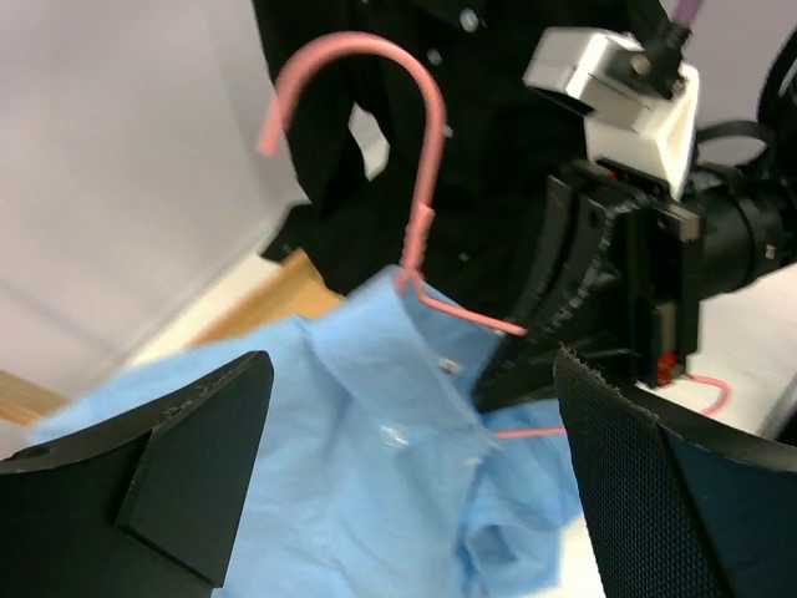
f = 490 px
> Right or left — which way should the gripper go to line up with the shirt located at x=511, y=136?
right
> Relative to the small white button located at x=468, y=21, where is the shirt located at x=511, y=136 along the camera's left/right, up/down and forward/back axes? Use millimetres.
65 mm right, 34 mm down, 154 mm forward
